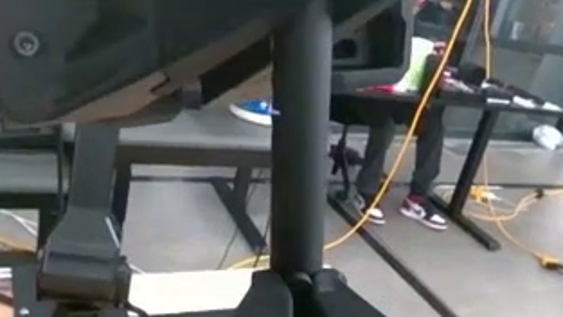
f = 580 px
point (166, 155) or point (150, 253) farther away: point (150, 253)
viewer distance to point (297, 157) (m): 0.10
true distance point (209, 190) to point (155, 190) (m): 0.29
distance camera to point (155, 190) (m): 2.87
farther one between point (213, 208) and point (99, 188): point (213, 208)
